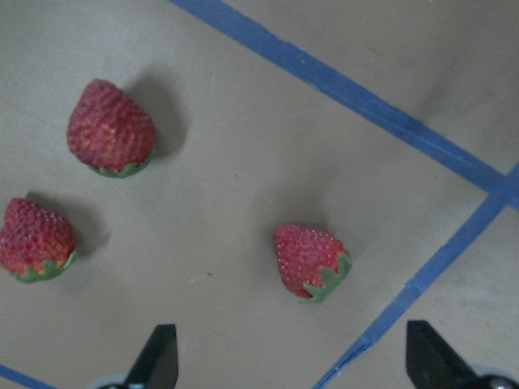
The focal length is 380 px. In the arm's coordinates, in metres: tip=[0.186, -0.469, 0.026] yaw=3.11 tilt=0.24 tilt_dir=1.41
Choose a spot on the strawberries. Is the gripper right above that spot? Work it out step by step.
Strawberries: at (310, 261)
Going straight down, the gripper lands at: (287, 287)
Gap right in the image ~ 0.009 m
Gap up in the image ~ 0.028 m
Image right, in the arm's axes = (cos(yaw), sin(yaw)) = (cos(3.11), sin(3.11)) = (-1.000, 0.032)
Image up, in the arm's axes = (-sin(yaw), cos(yaw)) = (-0.032, -1.000)
Move = gap right * image right + gap up * image up = 0.009 * (-1.000, 0.032) + 0.028 * (-0.032, -1.000) = (-0.010, -0.028) m
Target = tip + move = (0.186, -0.469) + (-0.010, -0.028) = (0.176, -0.497) m
Length of the move = sqrt((-0.010)**2 + (-0.028)**2) = 0.030 m
Lined up (within 0.02 m)? 0.030 >= 0.02, so no
